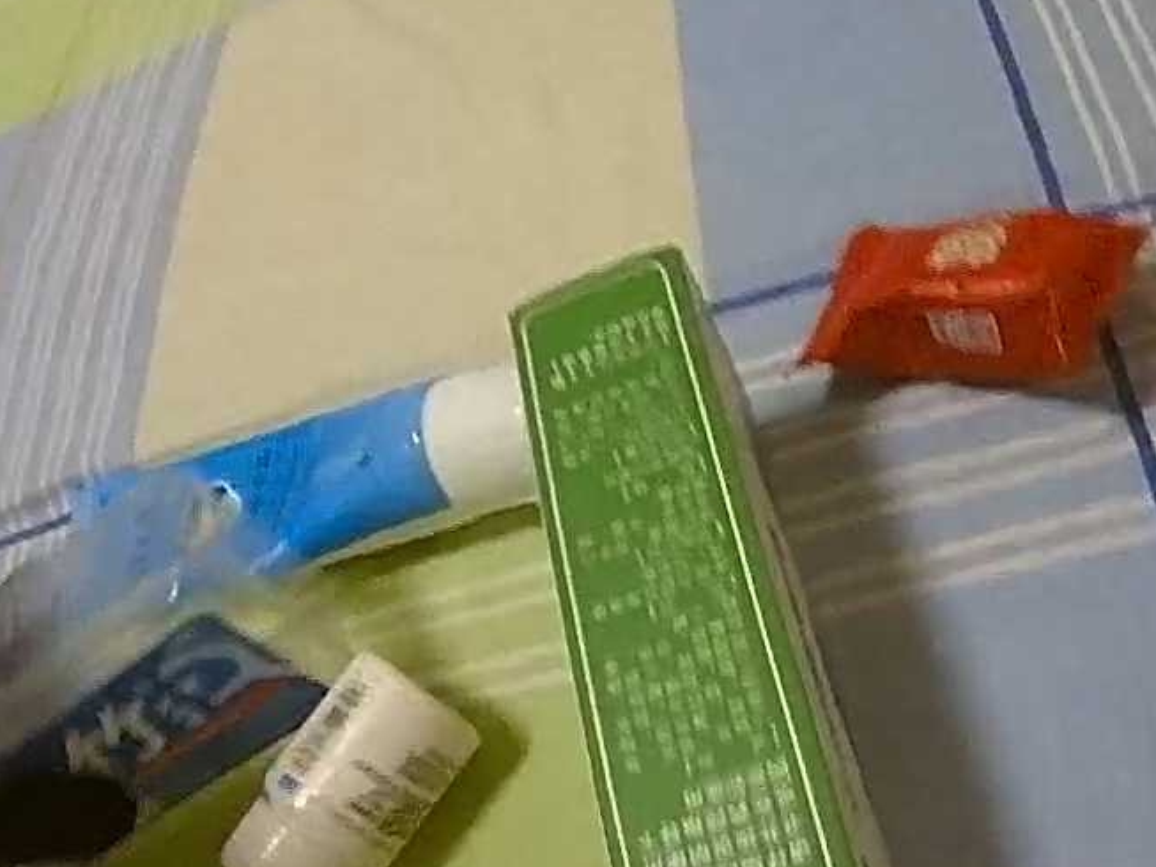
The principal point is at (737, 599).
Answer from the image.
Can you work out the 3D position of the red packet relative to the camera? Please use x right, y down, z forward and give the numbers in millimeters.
(38, -53, 225)
